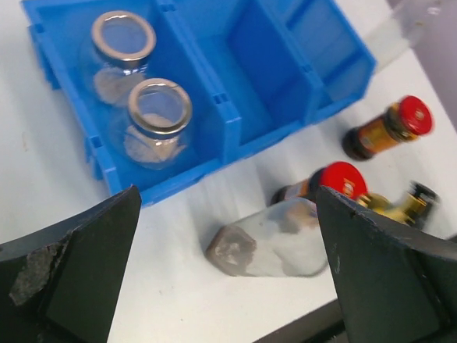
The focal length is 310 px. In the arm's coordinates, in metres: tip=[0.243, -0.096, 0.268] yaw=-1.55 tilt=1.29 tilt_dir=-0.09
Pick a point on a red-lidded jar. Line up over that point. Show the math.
Red-lidded jar: pixel (407, 119)
Going straight down, the gripper lands at: (153, 248)
Gap right in the picture ≈ 0.331 m
Gap up in the picture ≈ 0.179 m
Picture right, in the arm's axes = (cos(yaw), sin(yaw)) = (cos(-1.55), sin(-1.55)) = (0.021, -1.000)
Picture up, in the arm's axes = (-sin(yaw), cos(yaw)) = (1.000, 0.021)
Move = gap right × picture right + gap up × picture up = 0.331 × (0.021, -1.000) + 0.179 × (1.000, 0.021) = (0.186, -0.327) m
Goal = tip + move = (0.243, -0.096) + (0.186, -0.327) = (0.429, -0.423) m
Length of the move = √(0.186² + (-0.327)²) = 0.376 m
Lined up already (within 0.02 m)? 0.376 ≥ 0.02, so no
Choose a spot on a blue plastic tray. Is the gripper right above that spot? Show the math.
Blue plastic tray: pixel (264, 53)
Going straight down, the gripper lands at: (153, 248)
Gap right in the picture ≈ 0.134 m
Gap up in the picture ≈ 0.289 m
Picture right, in the arm's axes = (cos(yaw), sin(yaw)) = (cos(-1.55), sin(-1.55)) = (0.021, -1.000)
Picture up, in the arm's axes = (-sin(yaw), cos(yaw)) = (1.000, 0.021)
Move = gap right × picture right + gap up × picture up = 0.134 × (0.021, -1.000) + 0.289 × (1.000, 0.021) = (0.292, -0.128) m
Goal = tip + move = (0.243, -0.096) + (0.292, -0.128) = (0.535, -0.224) m
Length of the move = √(0.292² + (-0.128)²) = 0.319 m
Lined up (within 0.02 m)? 0.319 ≥ 0.02, so no
